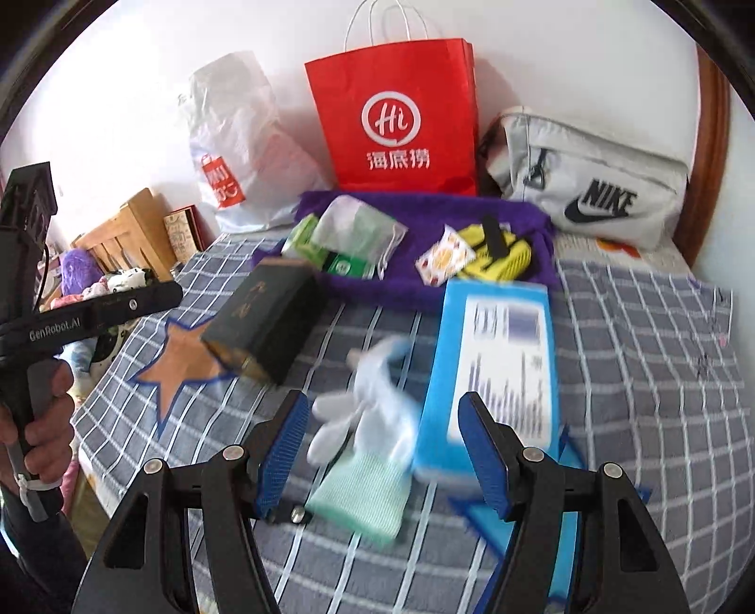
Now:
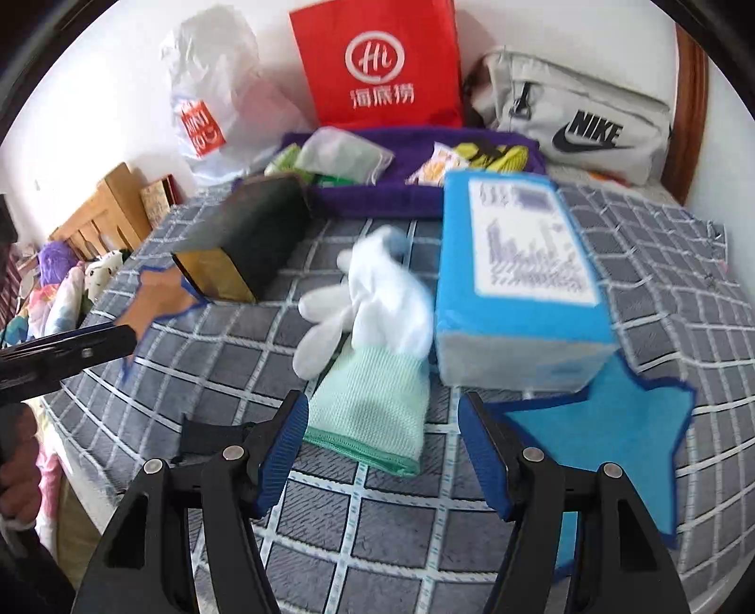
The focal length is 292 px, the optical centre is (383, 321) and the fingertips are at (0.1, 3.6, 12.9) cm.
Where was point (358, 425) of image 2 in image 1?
[354, 509]
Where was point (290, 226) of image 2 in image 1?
[306, 315]
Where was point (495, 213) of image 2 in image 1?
[482, 347]
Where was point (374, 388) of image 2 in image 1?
[368, 484]
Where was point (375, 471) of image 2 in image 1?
[365, 540]
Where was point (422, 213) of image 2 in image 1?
[426, 308]
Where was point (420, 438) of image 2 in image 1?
[398, 522]
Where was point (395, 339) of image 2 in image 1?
[387, 448]
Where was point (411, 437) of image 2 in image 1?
[392, 521]
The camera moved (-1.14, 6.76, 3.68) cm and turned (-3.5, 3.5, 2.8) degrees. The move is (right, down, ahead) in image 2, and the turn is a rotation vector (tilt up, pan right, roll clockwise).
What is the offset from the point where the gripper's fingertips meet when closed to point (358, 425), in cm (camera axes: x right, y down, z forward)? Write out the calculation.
In image 1: (354, 509)
Lens distortion: too large to triangulate
Depth ≈ 13.9 cm
Right of the camera ≈ -1.3 cm
Down from the camera ≈ 5.2 cm
From the fingertips = (right, down, depth) - fingertips = (-1.3, 5.2, 13.9) - (0.1, 3.6, 12.9) = (-1.4, 1.6, 1.0) cm
Would closing now pinch that exact spot? maybe
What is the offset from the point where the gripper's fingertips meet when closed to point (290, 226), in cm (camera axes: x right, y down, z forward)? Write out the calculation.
In image 1: (306, 315)
Lens distortion: too large to triangulate
Depth ≈ 24.6 cm
Right of the camera ≈ -8.5 cm
Down from the camera ≈ -8.7 cm
From the fingertips = (right, down, depth) - fingertips = (-8.5, -8.7, 24.6) - (0.1, 3.6, 12.9) = (-8.6, -12.3, 11.7) cm
Would closing now pinch that exact spot? no
